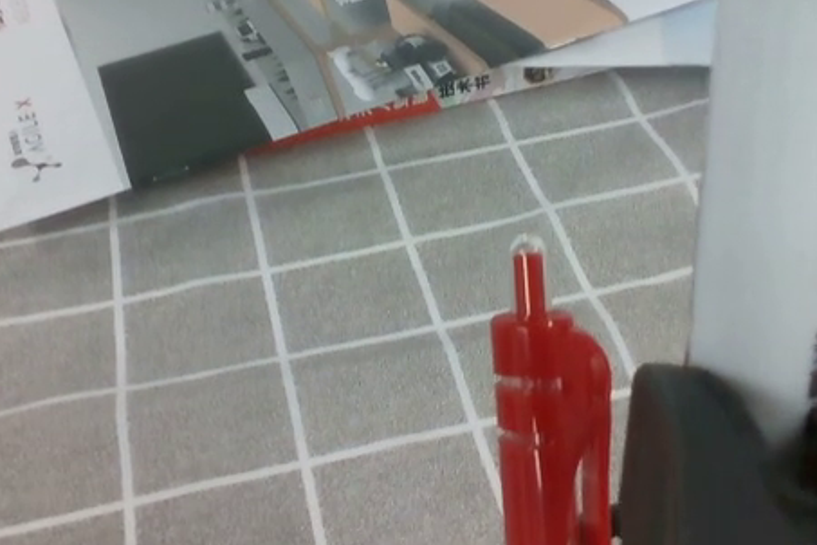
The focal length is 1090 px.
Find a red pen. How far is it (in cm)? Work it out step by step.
Location: (552, 457)
Edge pixels: (497, 443), (611, 436)
Size in the image = sqrt((611 - 497)**2 + (443 - 436)**2) = 114 px
Physical size ~ 1.5 cm
Distance from the camera = focal length * physical size / size in the image = 1090 * 1.5 / 114 = 14.3 cm
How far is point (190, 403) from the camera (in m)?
0.317
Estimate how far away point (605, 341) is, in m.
0.320
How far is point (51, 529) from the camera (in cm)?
29.1
